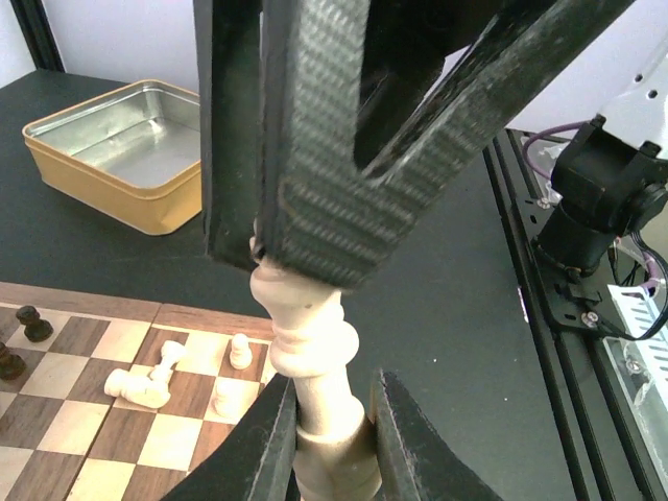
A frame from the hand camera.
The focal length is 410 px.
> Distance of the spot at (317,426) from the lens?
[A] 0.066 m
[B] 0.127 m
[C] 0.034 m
[A]
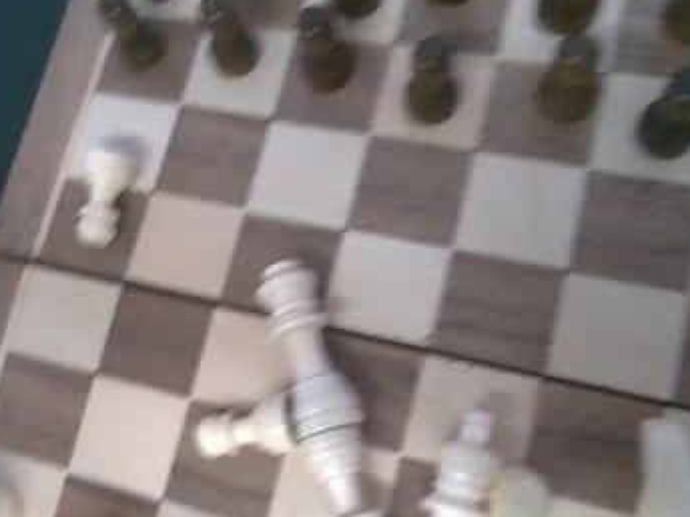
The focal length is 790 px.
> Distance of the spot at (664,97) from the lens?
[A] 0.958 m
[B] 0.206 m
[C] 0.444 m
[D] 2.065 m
[B]
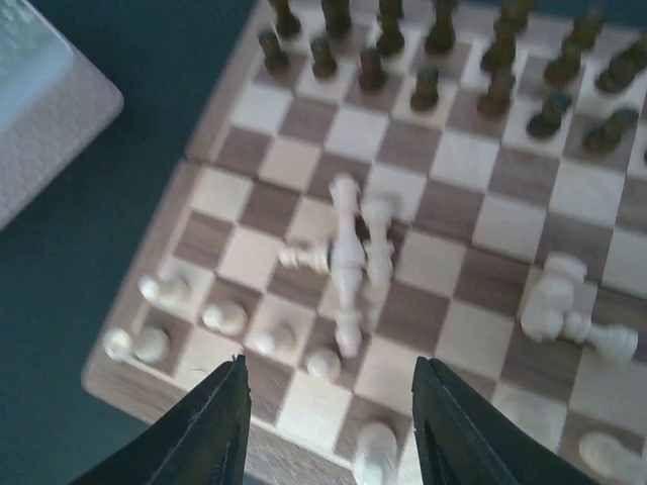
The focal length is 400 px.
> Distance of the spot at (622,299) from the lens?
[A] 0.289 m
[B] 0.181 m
[B]
